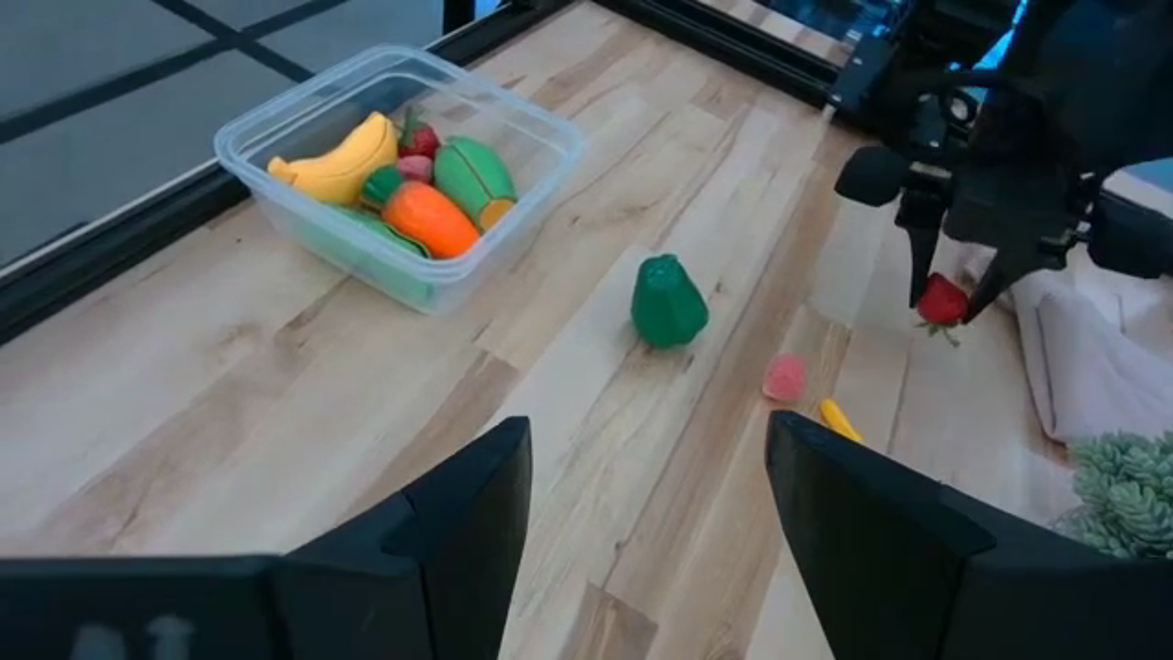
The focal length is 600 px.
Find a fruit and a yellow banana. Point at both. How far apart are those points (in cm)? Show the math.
Fruit: pixel (470, 173), depth ≈ 39.2 cm
Yellow banana: pixel (327, 176), depth ≈ 37.5 cm
Offset across the image ≈ 8.8 cm
Depth offset = 39.2 - 37.5 = 1.7 cm
Total distance = sqrt(offset across the image^2 + depth offset^2) = sqrt(8.8^2 + 1.7^2) = 9.0 cm
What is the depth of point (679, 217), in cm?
48.0
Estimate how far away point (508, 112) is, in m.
0.412
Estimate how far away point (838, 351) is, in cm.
42.9
